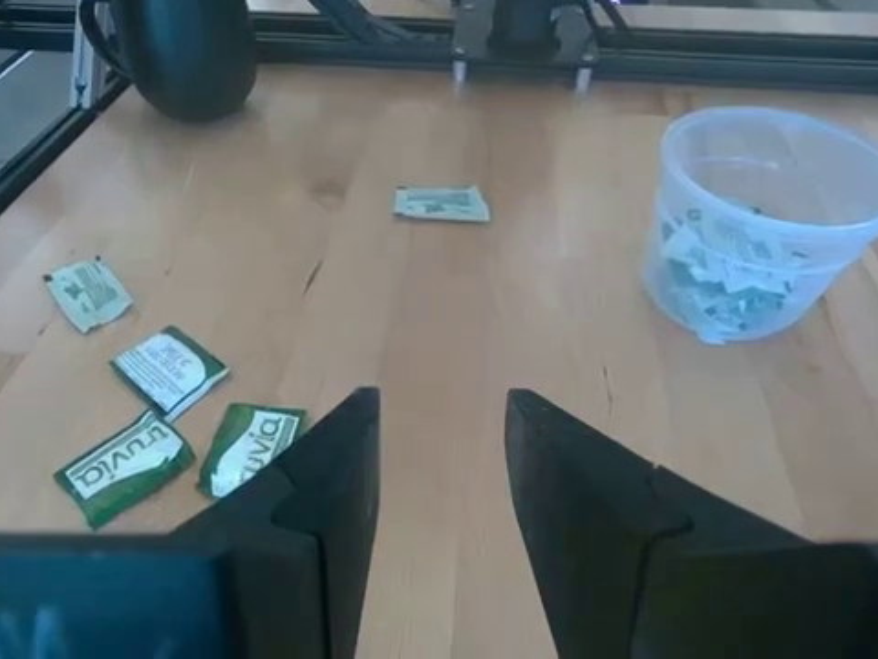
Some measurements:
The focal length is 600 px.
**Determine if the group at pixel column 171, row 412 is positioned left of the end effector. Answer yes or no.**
yes

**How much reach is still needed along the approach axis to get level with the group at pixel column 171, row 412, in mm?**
roughly 158 millimetres

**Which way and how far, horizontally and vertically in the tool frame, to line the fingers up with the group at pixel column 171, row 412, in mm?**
left 114 millimetres, down 84 millimetres

